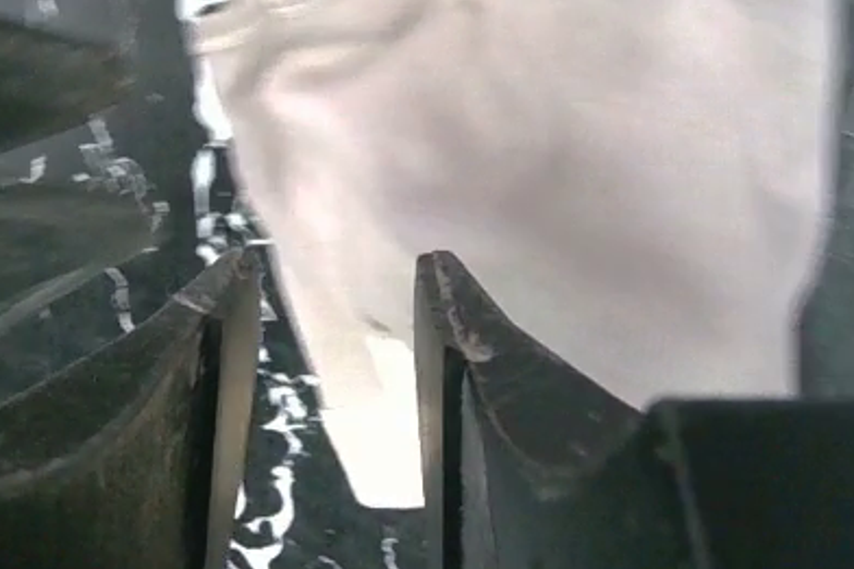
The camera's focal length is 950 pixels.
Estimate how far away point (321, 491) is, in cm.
30.3
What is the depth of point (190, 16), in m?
0.26
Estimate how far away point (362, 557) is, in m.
0.30
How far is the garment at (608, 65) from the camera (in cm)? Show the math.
True span ≈ 15.5 cm
Opposite edges: (212, 65), (833, 65)
Span in pixels = 833 - 212 = 621 px
Depth = focal length · true span / span in pixels = 950 · 15.5 / 621 = 23.7 cm
